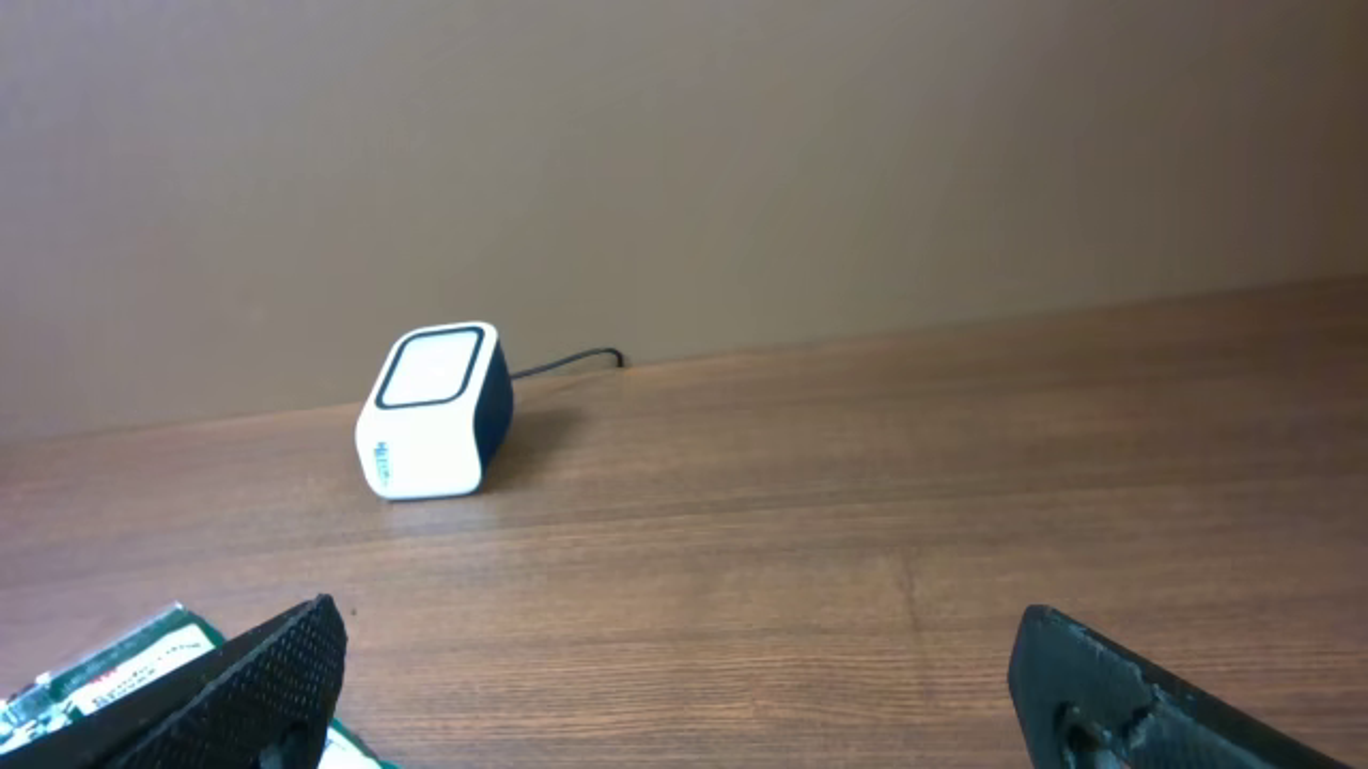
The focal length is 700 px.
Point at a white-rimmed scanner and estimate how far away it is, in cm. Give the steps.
Position in the image: (434, 419)
Edge pixels: (360, 418), (511, 404)
Apparent size = √((511 − 360)² + (418 − 404)²) = 152 px
Physical size ≈ 10.7 cm
Distance = focal length × physical size / apparent size = 700 × 10.7 / 152 = 49.3 cm
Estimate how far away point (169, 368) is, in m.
0.685
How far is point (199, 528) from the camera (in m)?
0.512
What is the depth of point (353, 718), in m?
0.324
